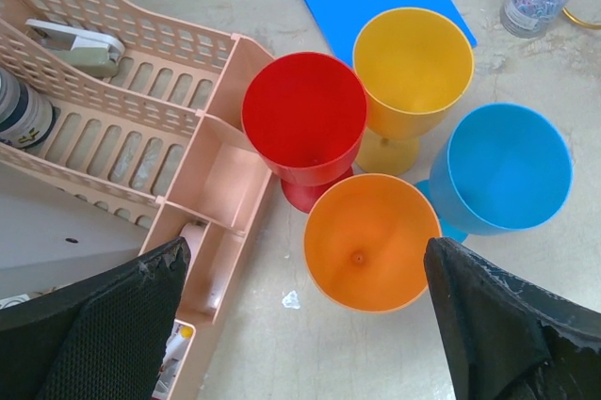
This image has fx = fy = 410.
If the picture were rotated 90 degrees clockwise, would the blue cup at (506, 169) appear above or below the yellow cup at (413, 61)?
1. below
2. above
1. below
To drag a selection box from the center of the orange cup at (366, 278) to the center of the red cup at (304, 118) in top-origin pixel coordinates, would the y displacement be positive or negative?
1. positive
2. negative
2. negative
To retreat from the yellow cup at (413, 61), should a gripper at the image's centre head left or right in the picture?
1. right
2. left
2. left
To blur out the part of the brown slotted organizer at (128, 136) for privacy, which half of the image can stay sharp, right or left?
1. right
2. left
1. right
If the blue cup at (506, 169) were knocked straight sideways toward the closer of the photo's left and right edges, which edge would it head for, right or left?
1. right
2. left
1. right
Does dragging the brown slotted organizer at (128, 136) leftward take it away from the middle of the image?
1. no
2. yes
2. yes
